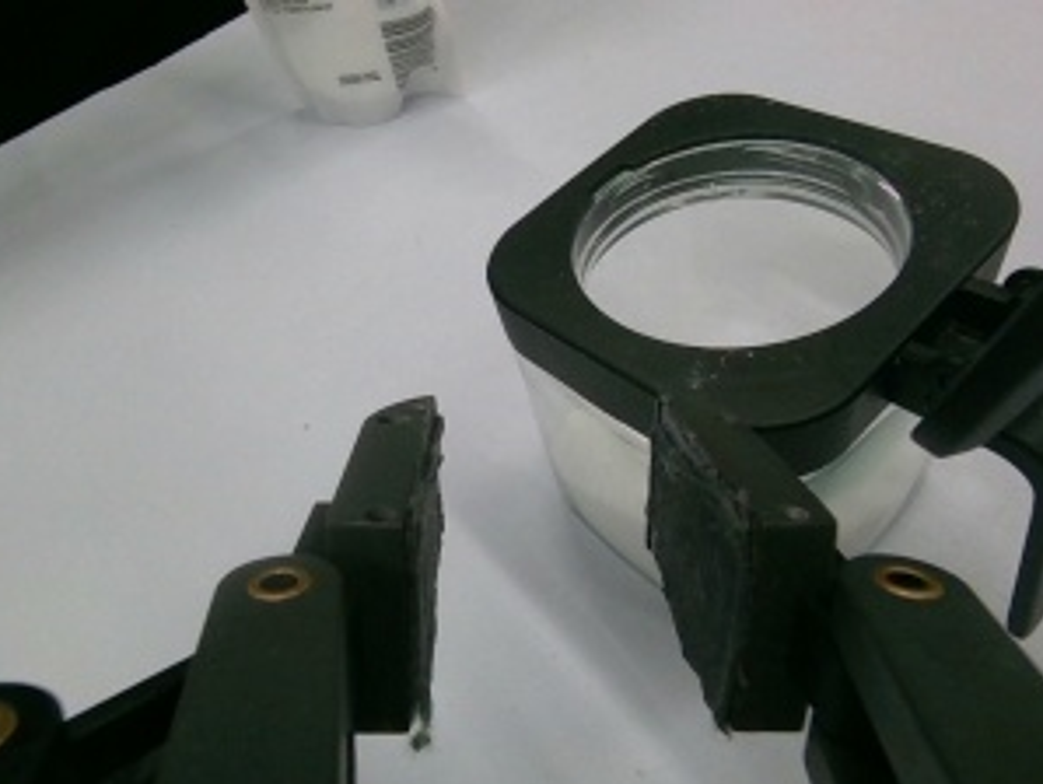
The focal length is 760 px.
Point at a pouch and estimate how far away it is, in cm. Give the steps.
Location: (348, 54)
Opposite edges: (281, 63), (449, 63)
Span in the image = 449 - 281 = 168 px
Actual span ≈ 7.8 cm
Distance = focal length * actual span / span in the image = 760 * 7.8 / 168 = 35.3 cm
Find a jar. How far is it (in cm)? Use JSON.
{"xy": [743, 225], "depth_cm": 16.2}
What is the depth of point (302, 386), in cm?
25.7
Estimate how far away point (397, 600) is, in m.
0.075
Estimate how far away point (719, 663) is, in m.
0.078
